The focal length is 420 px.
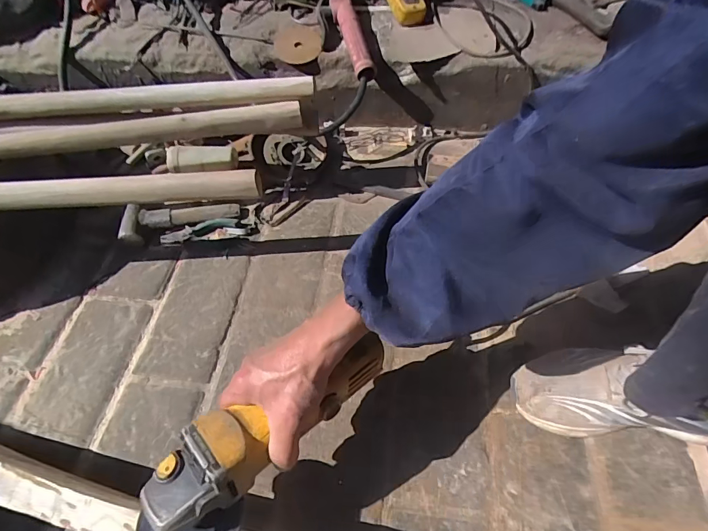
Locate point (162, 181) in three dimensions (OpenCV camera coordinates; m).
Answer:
(-0.249, -0.110, 0.545)

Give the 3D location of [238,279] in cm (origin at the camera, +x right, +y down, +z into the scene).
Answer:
(-18.8, 2.2, 68.3)

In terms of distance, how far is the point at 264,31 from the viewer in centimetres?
85.4

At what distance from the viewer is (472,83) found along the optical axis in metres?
0.792

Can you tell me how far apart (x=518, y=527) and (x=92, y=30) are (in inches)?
45.91

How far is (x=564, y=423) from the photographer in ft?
1.666

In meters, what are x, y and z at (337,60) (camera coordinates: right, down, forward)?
(-0.033, -0.401, 0.820)

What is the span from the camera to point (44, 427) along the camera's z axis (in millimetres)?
557

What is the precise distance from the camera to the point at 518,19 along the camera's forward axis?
857 millimetres

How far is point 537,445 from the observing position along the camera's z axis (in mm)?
523

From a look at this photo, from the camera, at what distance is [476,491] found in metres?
0.496

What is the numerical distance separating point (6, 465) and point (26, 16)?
905 mm

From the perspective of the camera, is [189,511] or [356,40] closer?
[189,511]

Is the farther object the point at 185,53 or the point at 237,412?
the point at 185,53

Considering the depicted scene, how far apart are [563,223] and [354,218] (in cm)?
47.0

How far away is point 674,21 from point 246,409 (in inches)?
16.11

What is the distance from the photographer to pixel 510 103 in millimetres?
831

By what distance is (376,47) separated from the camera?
2.724 ft

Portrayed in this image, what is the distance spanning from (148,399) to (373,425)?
1.009ft

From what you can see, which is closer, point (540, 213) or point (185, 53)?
point (540, 213)

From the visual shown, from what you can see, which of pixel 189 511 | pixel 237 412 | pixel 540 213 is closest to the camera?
pixel 540 213

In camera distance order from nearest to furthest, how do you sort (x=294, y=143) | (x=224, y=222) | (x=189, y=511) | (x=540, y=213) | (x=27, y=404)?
(x=540, y=213) < (x=189, y=511) < (x=27, y=404) < (x=224, y=222) < (x=294, y=143)

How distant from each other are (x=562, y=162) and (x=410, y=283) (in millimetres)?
141
